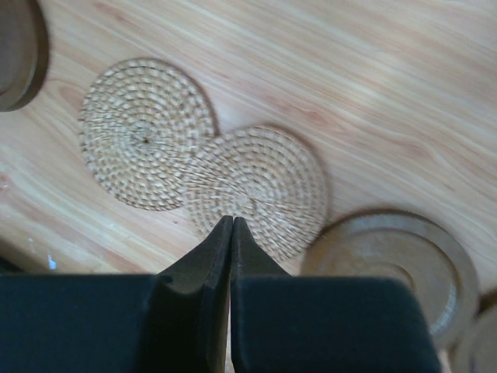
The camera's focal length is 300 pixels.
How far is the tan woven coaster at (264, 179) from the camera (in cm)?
20.3
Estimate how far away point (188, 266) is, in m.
0.084
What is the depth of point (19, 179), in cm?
25.3
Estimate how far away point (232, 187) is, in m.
0.206
